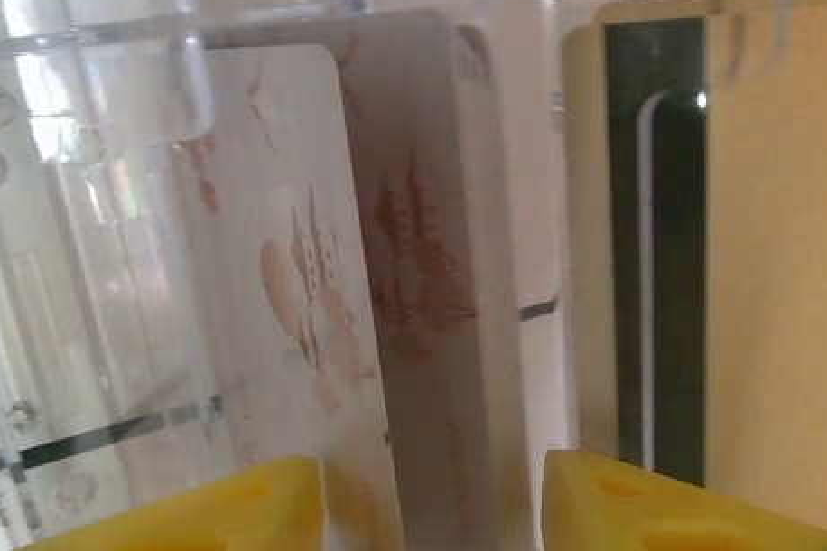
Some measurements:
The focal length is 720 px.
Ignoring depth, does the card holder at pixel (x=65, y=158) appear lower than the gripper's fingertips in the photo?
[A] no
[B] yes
A
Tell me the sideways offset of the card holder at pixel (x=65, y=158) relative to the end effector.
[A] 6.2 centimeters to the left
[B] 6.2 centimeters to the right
A
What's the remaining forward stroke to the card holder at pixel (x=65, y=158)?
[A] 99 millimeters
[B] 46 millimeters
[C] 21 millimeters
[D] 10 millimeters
B
